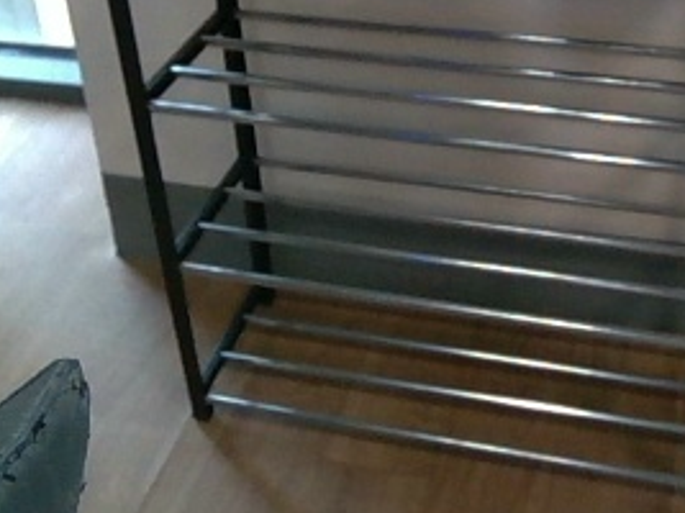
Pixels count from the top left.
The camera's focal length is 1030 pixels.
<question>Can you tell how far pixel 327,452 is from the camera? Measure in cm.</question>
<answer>99.4</answer>
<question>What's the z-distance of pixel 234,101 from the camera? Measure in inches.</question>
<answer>40.4</answer>
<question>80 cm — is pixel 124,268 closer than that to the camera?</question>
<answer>No.</answer>
